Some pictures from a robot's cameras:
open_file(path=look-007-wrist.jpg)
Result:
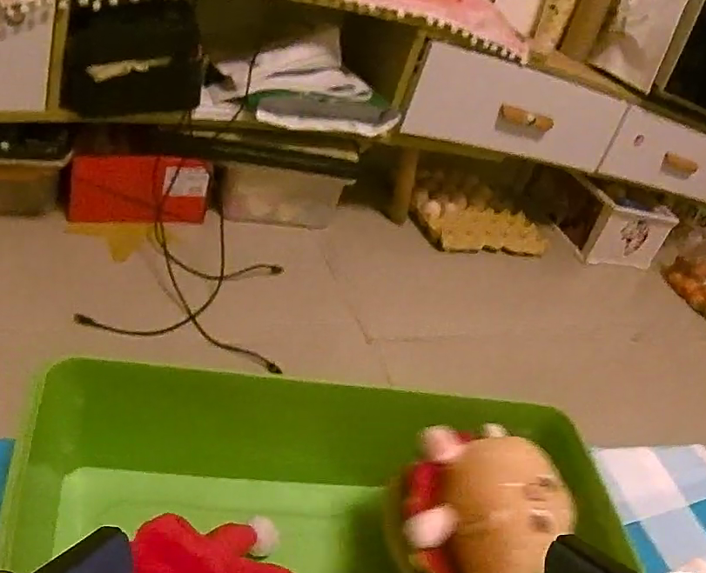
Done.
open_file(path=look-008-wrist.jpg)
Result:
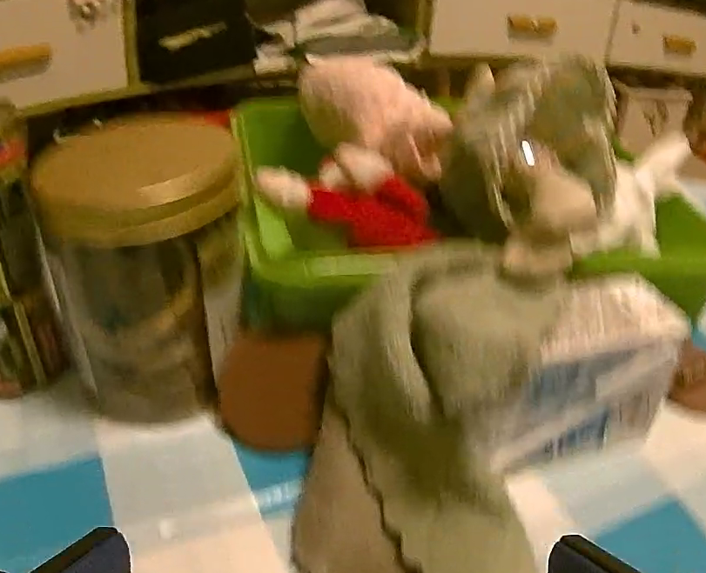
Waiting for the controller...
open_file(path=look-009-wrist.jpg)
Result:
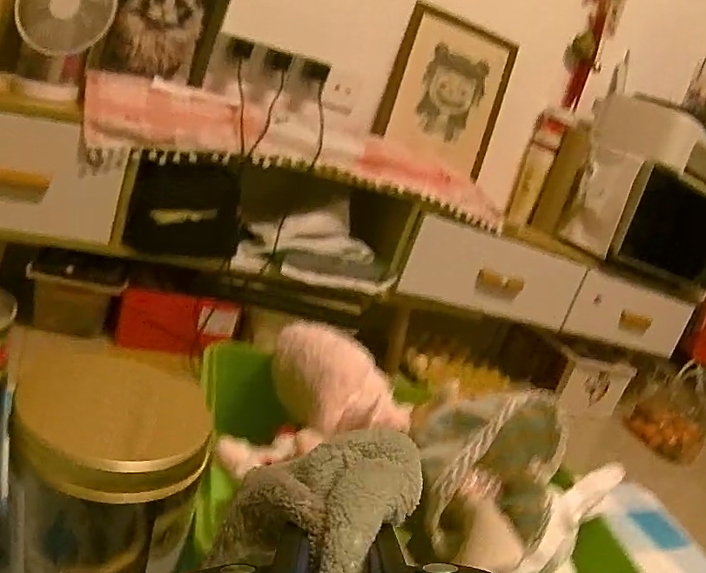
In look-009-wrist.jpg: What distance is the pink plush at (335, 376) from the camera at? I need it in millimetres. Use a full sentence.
Seen from the camera, the pink plush at (335, 376) lies at a depth of 365 mm.
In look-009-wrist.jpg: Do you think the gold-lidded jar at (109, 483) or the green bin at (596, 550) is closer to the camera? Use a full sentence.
Of the green bin at (596, 550) and the gold-lidded jar at (109, 483), the one nearer the lens is the gold-lidded jar.
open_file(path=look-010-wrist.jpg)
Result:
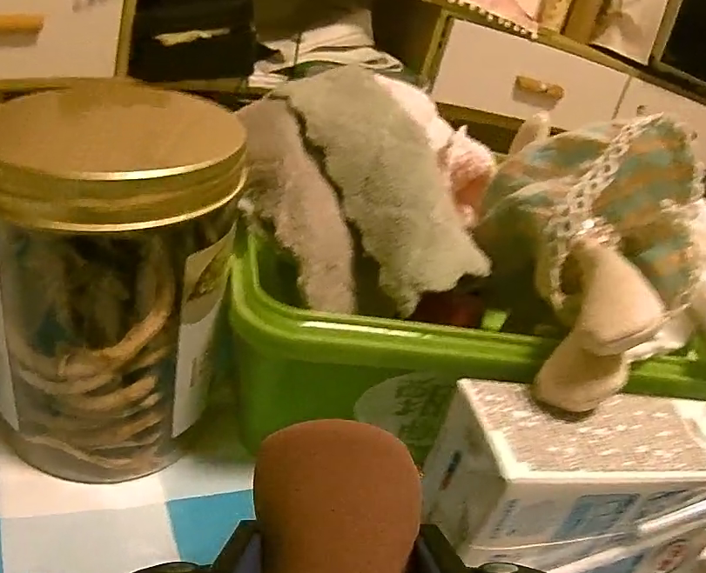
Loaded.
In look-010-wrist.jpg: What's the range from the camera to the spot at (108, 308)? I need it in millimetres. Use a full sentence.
As far as I can tell, the spot at (108, 308) is 161 mm from the camera.
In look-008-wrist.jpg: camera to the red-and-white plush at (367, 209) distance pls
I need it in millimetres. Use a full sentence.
The estimated depth of the red-and-white plush at (367, 209) from the camera is 304 mm.
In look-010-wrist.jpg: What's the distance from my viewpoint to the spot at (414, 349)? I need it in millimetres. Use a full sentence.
The distance from the camera to the spot at (414, 349) is 186 mm.
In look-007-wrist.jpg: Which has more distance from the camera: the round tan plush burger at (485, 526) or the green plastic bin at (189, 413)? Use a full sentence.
From the camera's viewpoint, the farther of the green plastic bin at (189, 413) and the round tan plush burger at (485, 526) is the green plastic bin.
